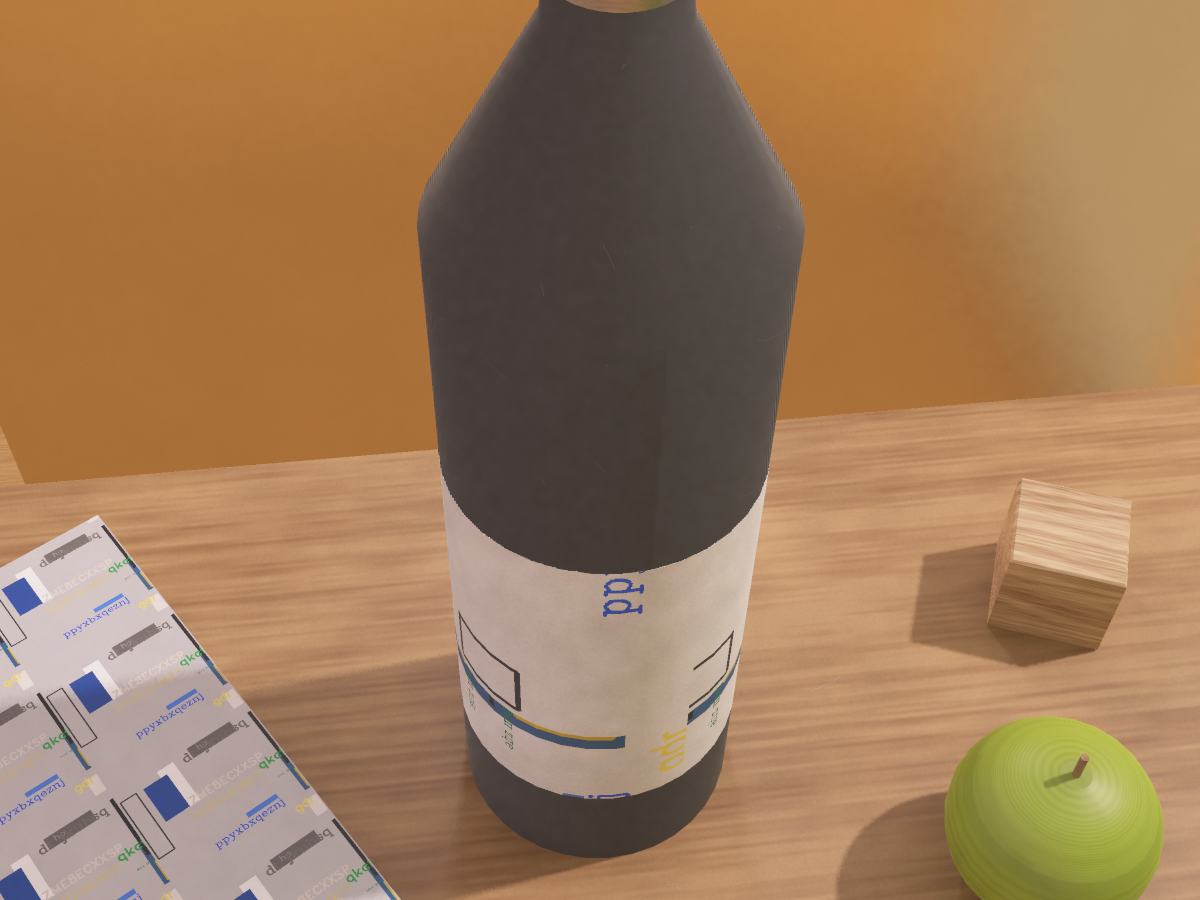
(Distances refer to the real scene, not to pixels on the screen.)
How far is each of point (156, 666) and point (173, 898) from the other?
8.5 cm

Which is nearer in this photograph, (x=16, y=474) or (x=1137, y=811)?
(x=1137, y=811)

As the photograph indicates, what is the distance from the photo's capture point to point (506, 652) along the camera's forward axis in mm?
418

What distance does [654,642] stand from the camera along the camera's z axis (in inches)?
15.88

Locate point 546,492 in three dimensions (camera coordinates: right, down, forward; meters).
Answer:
(-0.012, 0.010, 0.357)

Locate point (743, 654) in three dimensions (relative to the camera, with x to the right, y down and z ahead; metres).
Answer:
(0.051, 0.073, 0.546)

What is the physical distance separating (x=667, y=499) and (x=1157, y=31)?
0.64m

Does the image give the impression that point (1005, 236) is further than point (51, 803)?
Yes

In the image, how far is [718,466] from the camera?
14.13 inches

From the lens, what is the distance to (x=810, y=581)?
56.8cm

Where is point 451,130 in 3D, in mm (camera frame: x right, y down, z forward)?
(-83, -179, 854)

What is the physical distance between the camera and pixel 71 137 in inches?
32.48

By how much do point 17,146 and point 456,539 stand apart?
0.54m

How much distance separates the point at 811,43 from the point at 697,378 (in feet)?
1.84

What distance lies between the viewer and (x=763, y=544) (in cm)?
57.9

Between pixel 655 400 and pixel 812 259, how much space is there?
65.4 cm

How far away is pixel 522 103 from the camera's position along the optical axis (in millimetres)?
308

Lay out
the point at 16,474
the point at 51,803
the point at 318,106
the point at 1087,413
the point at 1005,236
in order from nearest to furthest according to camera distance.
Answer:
the point at 51,803
the point at 1087,413
the point at 318,106
the point at 1005,236
the point at 16,474

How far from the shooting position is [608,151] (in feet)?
0.99

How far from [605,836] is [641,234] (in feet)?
0.79

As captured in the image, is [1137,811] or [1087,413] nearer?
[1137,811]

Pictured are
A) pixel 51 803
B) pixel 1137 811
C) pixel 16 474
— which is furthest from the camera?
pixel 16 474

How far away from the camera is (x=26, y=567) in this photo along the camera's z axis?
544mm
